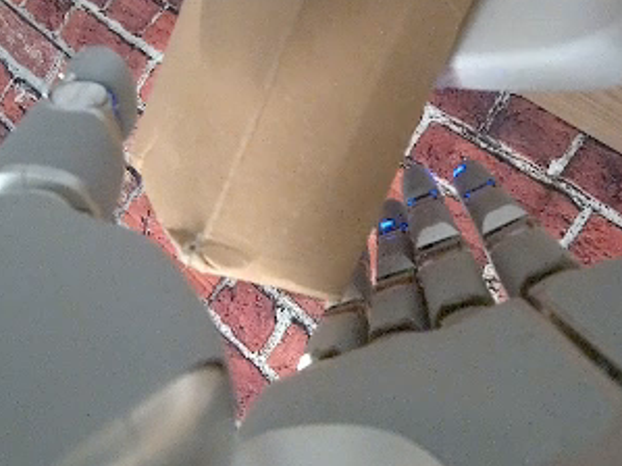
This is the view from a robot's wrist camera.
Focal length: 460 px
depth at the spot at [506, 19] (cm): 11.8
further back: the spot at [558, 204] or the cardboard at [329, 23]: spot at [558, 204]
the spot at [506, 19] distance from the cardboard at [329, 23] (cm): 4.7
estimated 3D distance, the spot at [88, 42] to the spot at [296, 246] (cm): 73.5
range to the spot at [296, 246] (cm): 12.1
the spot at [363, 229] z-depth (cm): 12.6
